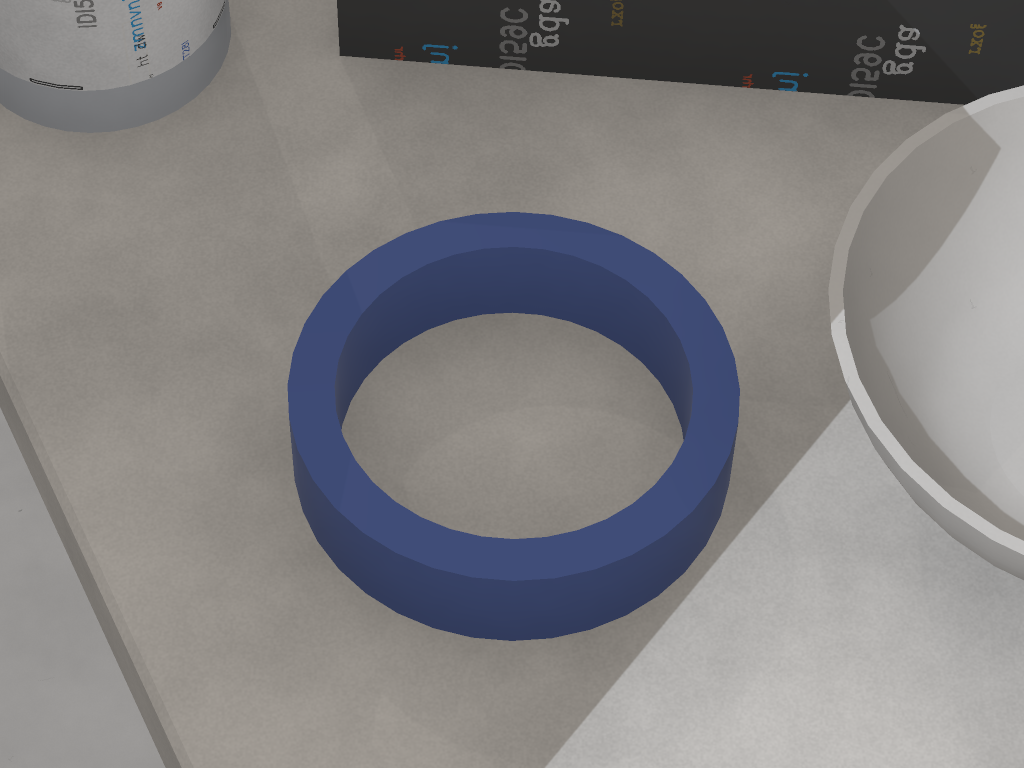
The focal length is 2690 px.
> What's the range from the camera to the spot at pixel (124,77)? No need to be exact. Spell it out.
Sixty-three centimetres
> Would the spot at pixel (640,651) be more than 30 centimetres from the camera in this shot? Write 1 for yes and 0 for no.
1
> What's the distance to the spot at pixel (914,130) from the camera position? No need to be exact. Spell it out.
Sixty-five centimetres
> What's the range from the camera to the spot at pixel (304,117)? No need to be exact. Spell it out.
Sixty-four centimetres
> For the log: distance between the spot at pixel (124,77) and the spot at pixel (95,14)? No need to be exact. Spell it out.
Two centimetres
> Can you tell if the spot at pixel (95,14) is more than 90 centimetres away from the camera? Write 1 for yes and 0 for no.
0
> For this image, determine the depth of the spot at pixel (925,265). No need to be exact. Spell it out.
Fifty-nine centimetres
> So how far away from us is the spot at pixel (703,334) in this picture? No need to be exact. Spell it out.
Fifty-eight centimetres
